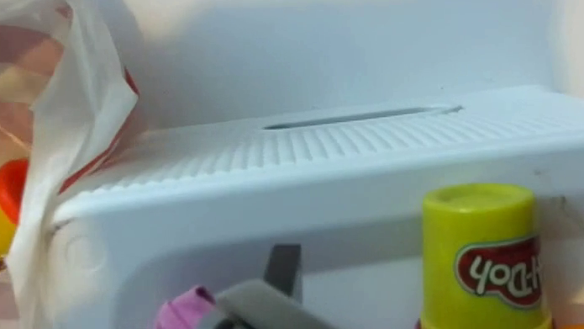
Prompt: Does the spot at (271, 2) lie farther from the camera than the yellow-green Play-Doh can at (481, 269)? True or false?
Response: True

